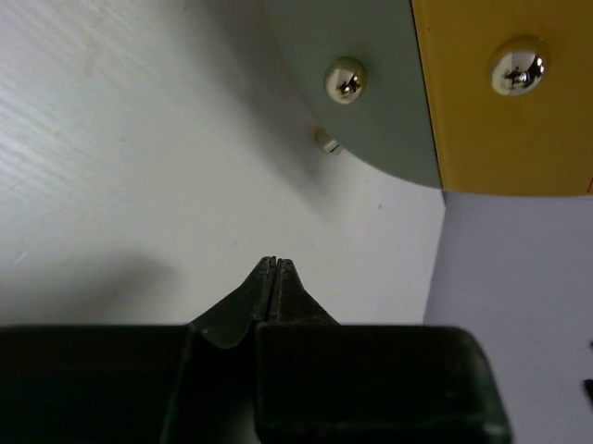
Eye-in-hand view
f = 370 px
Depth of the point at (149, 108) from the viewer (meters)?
0.16 meters
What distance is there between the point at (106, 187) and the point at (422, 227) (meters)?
0.57 meters
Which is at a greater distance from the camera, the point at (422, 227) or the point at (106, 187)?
the point at (422, 227)
